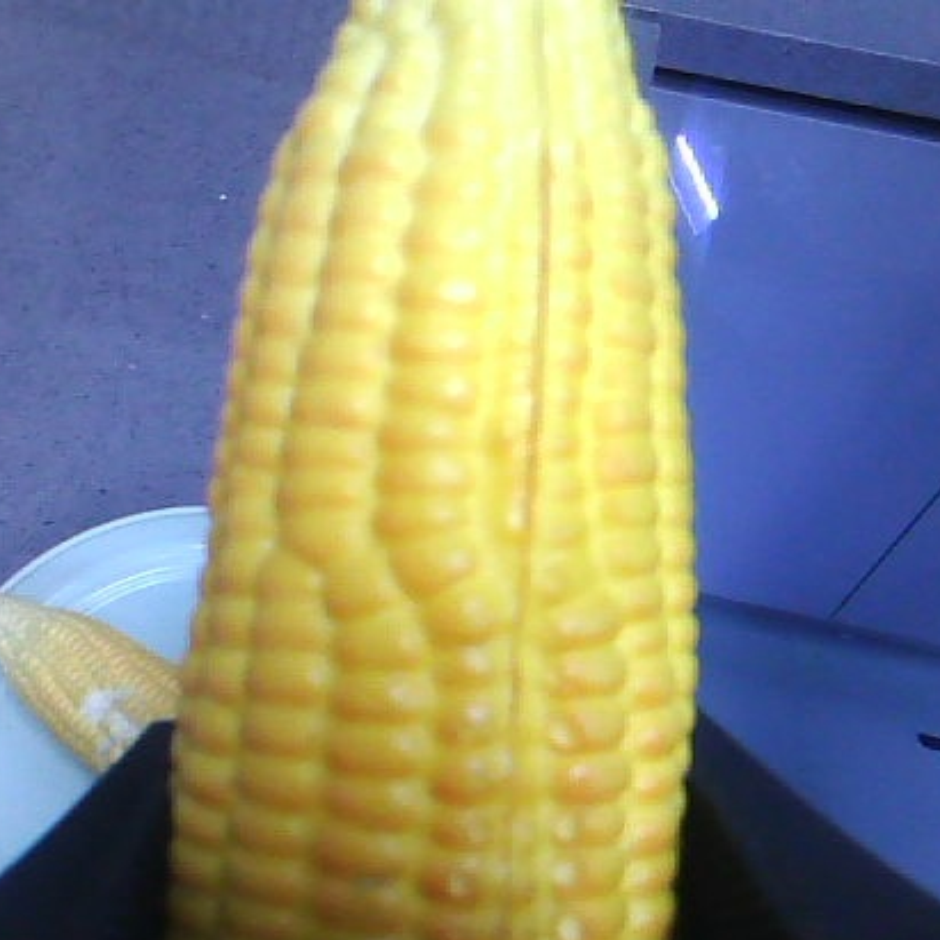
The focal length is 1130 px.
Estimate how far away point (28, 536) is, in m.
0.509
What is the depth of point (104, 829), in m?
0.091
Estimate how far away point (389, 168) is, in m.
0.087
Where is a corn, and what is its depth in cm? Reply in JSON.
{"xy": [442, 673], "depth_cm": 8.5}
